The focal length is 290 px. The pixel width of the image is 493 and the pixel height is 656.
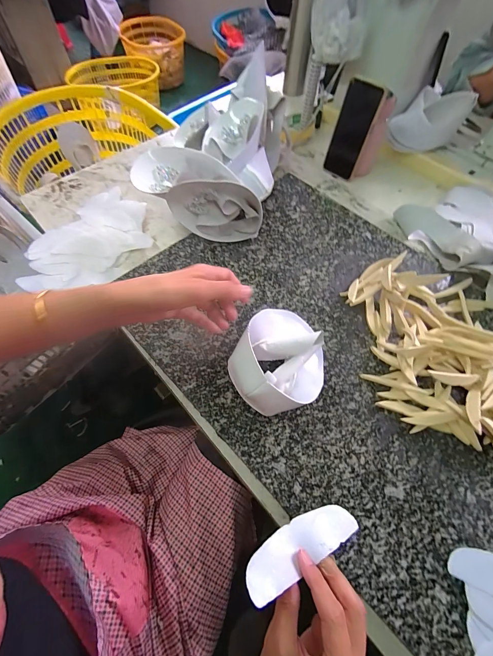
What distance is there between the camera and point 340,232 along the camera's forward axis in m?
0.541

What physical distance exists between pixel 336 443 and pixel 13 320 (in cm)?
37.9

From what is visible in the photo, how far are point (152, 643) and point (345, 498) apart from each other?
0.299 m

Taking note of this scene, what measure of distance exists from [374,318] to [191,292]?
28.1cm

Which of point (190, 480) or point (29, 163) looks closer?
point (190, 480)

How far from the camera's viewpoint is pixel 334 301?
45.8cm

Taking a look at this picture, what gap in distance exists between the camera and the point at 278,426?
354 millimetres

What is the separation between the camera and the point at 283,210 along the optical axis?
0.563m

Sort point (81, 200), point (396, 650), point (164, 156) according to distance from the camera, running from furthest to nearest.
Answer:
point (81, 200), point (164, 156), point (396, 650)

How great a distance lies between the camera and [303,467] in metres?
0.330

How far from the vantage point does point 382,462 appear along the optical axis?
1.105 ft

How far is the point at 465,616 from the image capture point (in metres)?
0.263

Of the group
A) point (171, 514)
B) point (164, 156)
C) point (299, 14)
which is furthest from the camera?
point (299, 14)

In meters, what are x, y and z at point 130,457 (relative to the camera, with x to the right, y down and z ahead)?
(-0.207, 0.233, 0.483)

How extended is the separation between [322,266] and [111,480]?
486 millimetres

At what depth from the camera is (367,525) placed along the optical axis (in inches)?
11.87

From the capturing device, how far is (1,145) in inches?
32.76

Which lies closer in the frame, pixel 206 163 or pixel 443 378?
pixel 443 378

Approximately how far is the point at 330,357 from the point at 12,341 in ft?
1.235

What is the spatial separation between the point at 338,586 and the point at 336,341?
10.96 inches

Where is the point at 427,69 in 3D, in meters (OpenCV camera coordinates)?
(0.414, -0.591, 0.739)

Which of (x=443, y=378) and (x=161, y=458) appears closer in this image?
(x=443, y=378)

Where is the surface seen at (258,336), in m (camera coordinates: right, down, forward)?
(0.014, 0.014, 0.370)
